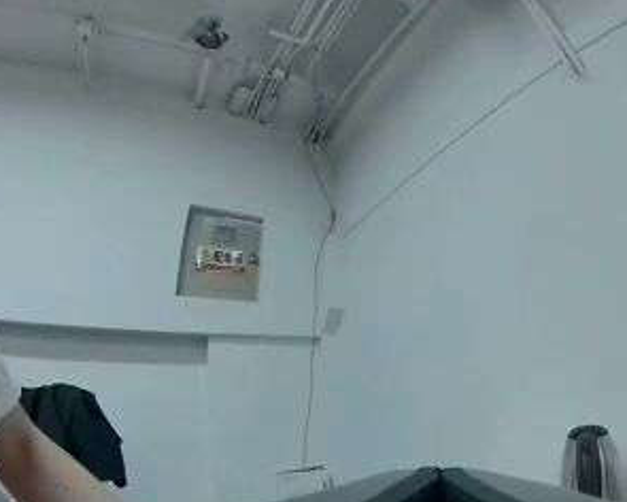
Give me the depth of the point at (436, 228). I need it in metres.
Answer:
1.27 metres
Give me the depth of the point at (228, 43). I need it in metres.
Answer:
1.92 metres
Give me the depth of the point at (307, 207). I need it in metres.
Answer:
2.28 metres
